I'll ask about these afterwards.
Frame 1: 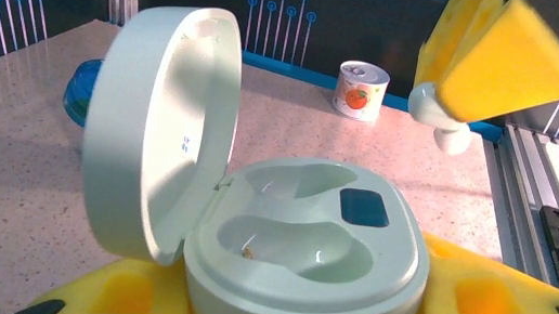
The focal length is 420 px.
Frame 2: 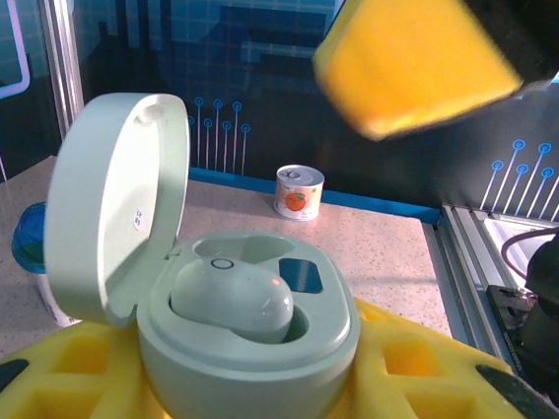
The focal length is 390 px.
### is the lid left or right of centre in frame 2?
left

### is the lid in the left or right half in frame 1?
left

